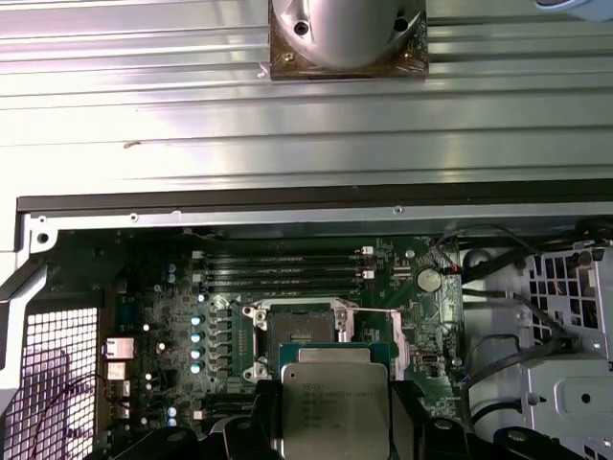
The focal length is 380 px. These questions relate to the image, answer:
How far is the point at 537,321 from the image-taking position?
32.7 cm

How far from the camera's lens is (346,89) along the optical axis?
0.39 meters

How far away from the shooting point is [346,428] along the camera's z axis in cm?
14.2

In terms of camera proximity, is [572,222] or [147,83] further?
[147,83]

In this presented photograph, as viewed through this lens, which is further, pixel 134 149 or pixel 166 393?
pixel 134 149

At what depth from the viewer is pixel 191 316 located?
13.31 inches

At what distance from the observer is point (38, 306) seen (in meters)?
0.24

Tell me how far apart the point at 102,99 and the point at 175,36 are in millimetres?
101

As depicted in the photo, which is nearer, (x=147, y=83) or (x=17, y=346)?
(x=17, y=346)

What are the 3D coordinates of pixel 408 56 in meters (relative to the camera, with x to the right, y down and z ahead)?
(0.102, -0.180, 0.377)

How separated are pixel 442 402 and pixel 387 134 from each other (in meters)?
0.25

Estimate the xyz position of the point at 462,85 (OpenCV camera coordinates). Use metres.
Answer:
(0.158, -0.152, 0.382)

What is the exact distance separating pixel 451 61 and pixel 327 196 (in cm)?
28.4

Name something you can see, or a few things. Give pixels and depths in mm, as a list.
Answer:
- cpu (329,407): 143 mm

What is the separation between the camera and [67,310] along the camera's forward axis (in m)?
0.27

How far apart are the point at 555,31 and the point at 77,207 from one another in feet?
1.53

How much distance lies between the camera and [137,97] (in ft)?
1.29

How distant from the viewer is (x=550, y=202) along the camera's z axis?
0.629ft
